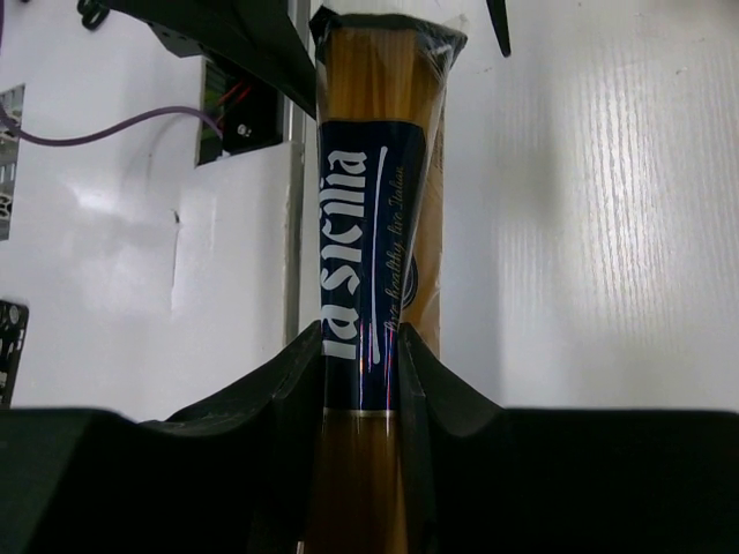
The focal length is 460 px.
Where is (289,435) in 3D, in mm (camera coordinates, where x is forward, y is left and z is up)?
(84, 17, -30)

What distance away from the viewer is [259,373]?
3.88 inches

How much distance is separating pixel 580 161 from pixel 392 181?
0.210m

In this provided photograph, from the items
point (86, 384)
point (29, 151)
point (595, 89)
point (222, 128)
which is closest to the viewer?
point (595, 89)

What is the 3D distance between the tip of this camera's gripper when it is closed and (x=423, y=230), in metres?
0.043

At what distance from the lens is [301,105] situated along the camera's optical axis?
0.217 m

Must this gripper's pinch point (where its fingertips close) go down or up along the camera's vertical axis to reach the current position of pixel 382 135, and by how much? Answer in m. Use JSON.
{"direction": "up", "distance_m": 0.066}

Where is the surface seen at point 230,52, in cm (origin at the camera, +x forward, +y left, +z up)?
(18.7, 6.2, 9.2)

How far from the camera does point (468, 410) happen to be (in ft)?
0.255

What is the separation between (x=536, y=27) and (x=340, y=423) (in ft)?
1.073

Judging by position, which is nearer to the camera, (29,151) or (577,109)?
(577,109)

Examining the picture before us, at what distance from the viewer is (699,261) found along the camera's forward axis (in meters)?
0.268

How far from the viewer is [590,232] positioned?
0.976 ft

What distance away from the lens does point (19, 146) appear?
0.661m

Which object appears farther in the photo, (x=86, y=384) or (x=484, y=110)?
(x=86, y=384)

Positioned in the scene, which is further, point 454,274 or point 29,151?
point 29,151

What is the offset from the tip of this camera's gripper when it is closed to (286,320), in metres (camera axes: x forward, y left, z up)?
(0.247, 0.075, -0.022)

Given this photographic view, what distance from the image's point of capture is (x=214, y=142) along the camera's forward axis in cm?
46.8

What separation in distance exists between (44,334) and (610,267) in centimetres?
64.5

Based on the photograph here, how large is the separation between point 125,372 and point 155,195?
0.196m

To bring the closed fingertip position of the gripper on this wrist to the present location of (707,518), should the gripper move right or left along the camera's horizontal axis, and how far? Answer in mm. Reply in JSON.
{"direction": "right", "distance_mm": 27}

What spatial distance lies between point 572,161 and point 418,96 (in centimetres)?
18.5

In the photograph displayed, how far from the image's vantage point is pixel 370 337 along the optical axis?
13.1 cm

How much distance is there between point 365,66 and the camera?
0.164 metres

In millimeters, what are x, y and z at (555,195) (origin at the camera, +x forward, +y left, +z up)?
(310, -121, 54)

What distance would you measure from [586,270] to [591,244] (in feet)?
0.059

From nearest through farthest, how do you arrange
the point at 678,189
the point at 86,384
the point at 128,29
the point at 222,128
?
the point at 678,189 → the point at 222,128 → the point at 86,384 → the point at 128,29
